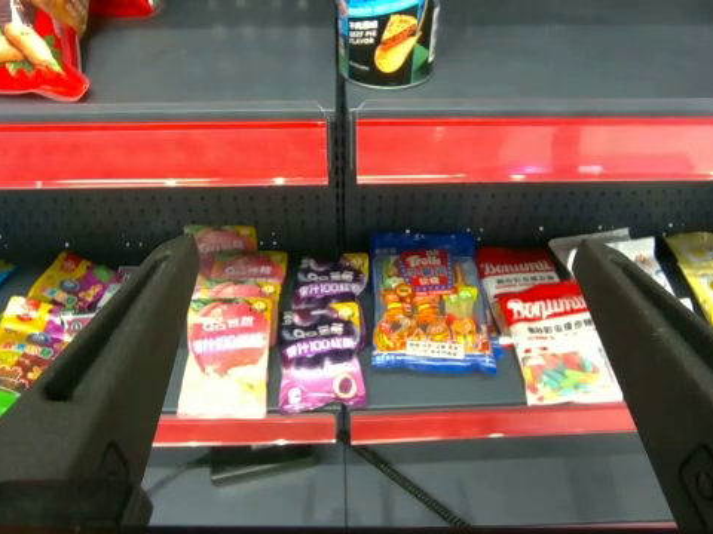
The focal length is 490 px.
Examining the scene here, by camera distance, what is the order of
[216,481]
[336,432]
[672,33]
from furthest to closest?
[216,481]
[336,432]
[672,33]

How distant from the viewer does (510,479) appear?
0.915 m

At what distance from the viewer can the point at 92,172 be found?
0.311 m

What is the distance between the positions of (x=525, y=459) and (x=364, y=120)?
85.8 centimetres

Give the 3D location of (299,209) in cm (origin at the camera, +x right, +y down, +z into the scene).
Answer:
(-8.6, -8.7, 74.0)

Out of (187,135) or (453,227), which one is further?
(453,227)

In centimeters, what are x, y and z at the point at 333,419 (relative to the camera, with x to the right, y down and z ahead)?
(-2.8, 18.9, 59.7)

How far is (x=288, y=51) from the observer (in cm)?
36.8

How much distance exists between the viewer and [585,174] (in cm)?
31.5

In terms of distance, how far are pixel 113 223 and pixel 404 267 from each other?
0.464 meters

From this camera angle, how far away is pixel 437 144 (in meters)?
0.306

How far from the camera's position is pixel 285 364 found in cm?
63.0

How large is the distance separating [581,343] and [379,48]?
497mm

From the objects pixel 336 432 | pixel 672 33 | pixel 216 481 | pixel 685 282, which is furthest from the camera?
pixel 216 481

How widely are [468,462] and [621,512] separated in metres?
0.294

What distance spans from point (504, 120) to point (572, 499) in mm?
861

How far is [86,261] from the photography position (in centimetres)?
76.6

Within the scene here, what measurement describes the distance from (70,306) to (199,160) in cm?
52.4

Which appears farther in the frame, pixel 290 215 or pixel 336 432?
pixel 290 215

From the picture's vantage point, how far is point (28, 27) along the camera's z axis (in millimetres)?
306

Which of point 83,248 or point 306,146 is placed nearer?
point 306,146

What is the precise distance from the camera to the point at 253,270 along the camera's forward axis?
72.1cm

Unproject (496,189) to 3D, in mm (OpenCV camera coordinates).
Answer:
(213, -118, 736)
